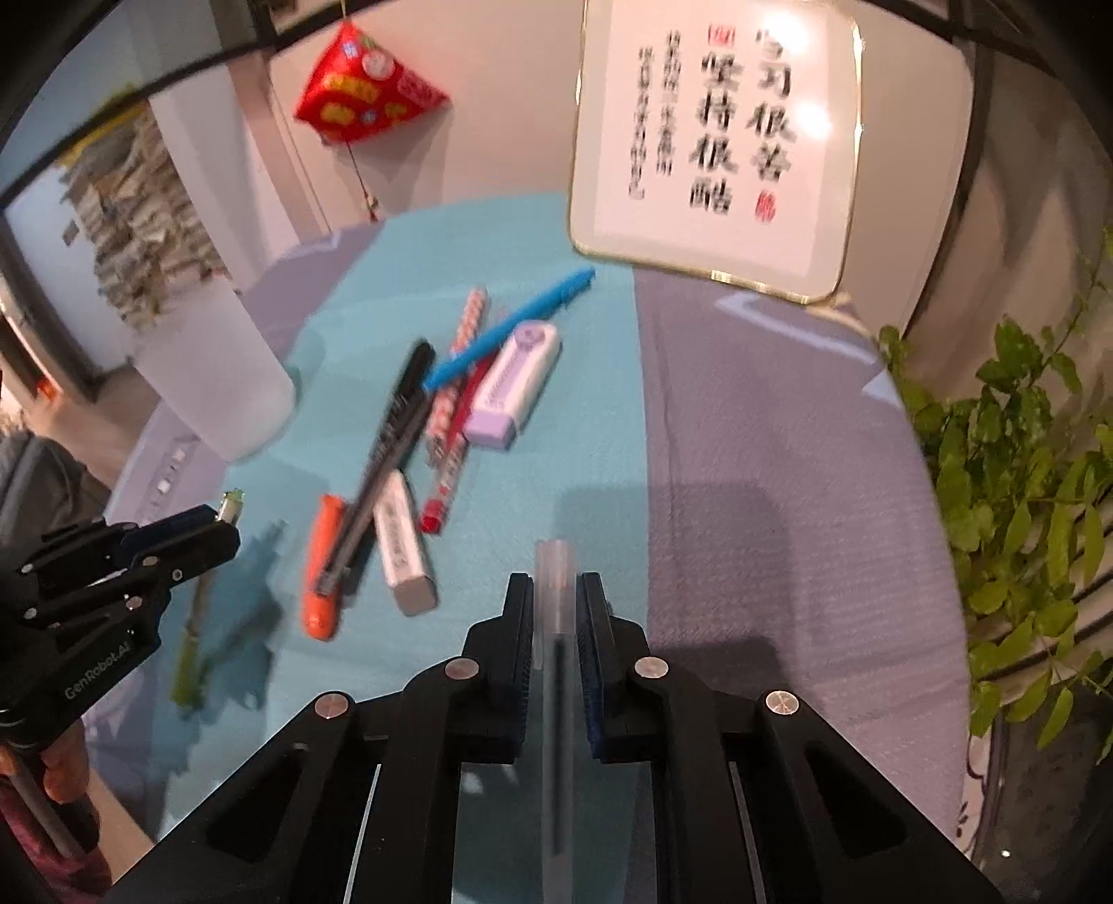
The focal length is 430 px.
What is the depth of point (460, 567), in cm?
16.5
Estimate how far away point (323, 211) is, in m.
0.572
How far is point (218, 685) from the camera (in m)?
0.141
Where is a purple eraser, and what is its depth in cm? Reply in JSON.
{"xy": [485, 428], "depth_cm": 18.8}
